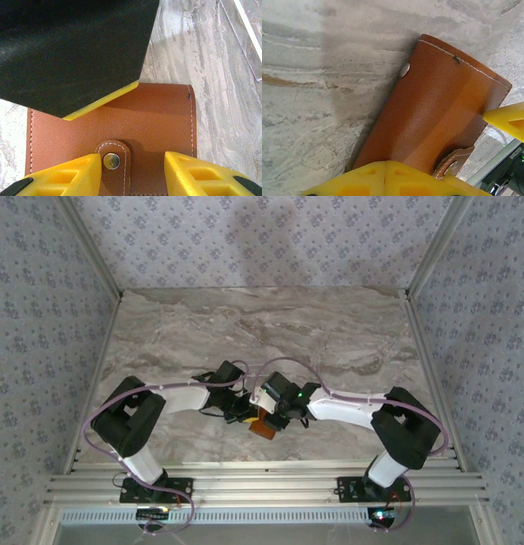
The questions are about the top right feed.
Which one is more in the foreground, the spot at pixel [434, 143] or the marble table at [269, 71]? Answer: marble table at [269, 71]
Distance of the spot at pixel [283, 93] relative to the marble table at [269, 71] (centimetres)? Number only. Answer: 0.8
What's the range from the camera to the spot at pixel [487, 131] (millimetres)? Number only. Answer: 216
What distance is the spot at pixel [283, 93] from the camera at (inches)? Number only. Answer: 2.3
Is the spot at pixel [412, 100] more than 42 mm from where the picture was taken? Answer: yes
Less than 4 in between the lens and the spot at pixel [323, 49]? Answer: yes
